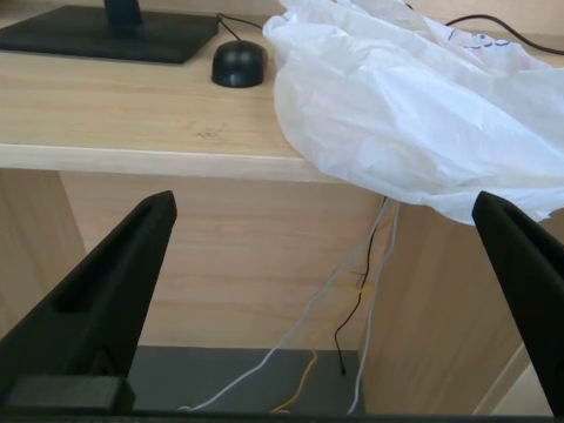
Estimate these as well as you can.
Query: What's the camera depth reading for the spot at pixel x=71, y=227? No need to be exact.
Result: Estimated at 847 mm.
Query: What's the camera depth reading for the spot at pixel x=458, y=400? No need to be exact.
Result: Estimated at 532 mm.
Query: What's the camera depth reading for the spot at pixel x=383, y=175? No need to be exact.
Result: Estimated at 221 mm.
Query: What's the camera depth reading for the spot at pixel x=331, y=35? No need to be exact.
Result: Estimated at 263 mm.
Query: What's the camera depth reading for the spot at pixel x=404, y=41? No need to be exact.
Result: Estimated at 230 mm.
